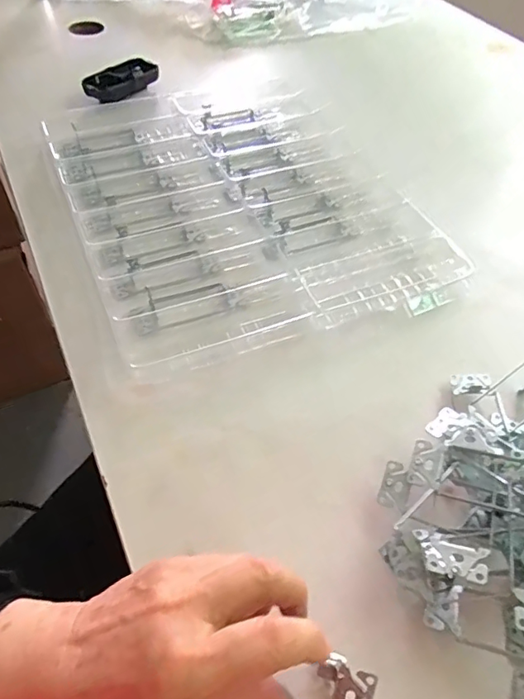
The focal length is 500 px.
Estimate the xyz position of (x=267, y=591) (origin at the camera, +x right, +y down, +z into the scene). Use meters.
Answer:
(0.003, 0.121, 0.249)

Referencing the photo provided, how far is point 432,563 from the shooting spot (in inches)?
11.75

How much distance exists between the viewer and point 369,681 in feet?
0.891

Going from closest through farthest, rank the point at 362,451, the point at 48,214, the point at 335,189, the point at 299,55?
the point at 362,451 → the point at 48,214 → the point at 335,189 → the point at 299,55

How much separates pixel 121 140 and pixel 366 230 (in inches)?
13.00

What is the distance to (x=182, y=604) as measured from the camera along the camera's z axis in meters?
0.241

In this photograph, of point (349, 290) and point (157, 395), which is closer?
point (157, 395)

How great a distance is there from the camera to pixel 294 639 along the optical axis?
0.772 feet

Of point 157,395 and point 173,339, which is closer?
point 157,395

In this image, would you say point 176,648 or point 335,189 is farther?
point 335,189

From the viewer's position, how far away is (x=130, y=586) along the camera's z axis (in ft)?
0.875

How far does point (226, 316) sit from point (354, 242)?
6.88 inches

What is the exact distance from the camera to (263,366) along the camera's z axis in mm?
425

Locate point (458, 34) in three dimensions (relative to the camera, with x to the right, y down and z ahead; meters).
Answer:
(0.346, -0.556, 0.880)

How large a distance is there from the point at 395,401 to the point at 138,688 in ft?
0.905

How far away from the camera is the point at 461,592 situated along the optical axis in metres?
0.315

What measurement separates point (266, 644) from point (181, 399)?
0.679 feet

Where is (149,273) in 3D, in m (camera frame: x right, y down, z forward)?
(-0.105, -0.070, 0.464)

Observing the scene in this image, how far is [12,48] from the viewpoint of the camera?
775 mm

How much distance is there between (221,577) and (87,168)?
1.613 feet

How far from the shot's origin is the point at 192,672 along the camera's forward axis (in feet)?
0.729

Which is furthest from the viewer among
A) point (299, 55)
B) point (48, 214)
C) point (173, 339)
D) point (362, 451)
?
point (299, 55)

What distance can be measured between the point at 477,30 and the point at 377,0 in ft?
0.624
